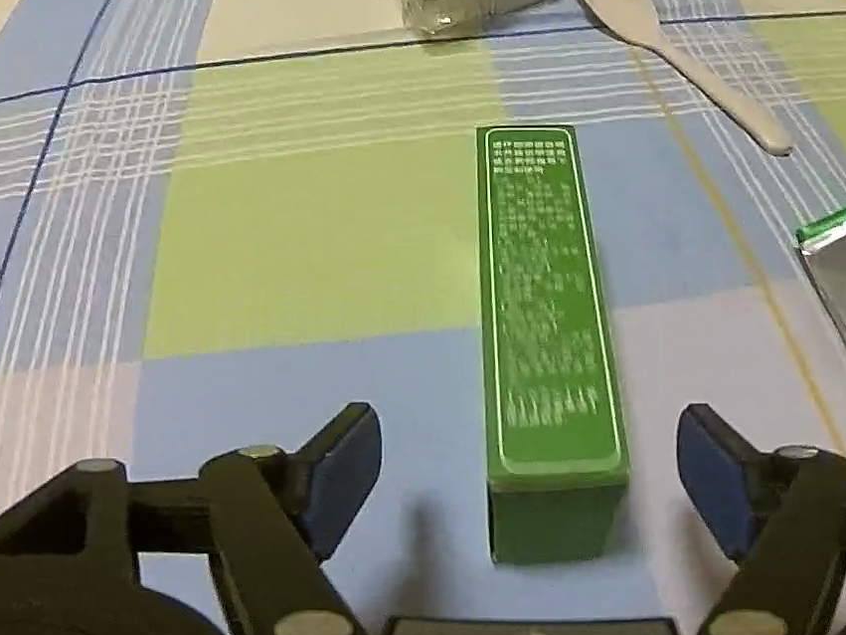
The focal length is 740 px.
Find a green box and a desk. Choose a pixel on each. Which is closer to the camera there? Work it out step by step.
Green box: at (555, 341), depth ≈ 17.0 cm
Desk: at (267, 223), depth ≈ 27.0 cm
Compare the depths: 17.0 < 27.0
Closer: green box
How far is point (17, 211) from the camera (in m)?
0.27
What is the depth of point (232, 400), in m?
0.22
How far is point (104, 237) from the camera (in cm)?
26.0
